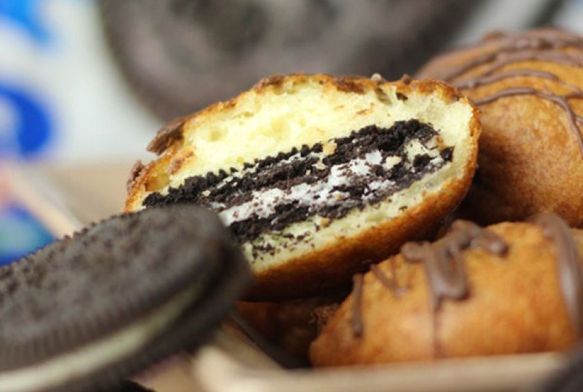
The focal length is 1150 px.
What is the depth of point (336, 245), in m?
0.158
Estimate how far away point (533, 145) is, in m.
0.170
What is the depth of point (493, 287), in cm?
13.6
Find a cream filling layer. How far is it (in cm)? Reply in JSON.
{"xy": [328, 184], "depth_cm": 16.3}
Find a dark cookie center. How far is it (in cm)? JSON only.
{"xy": [316, 178], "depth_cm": 16.3}
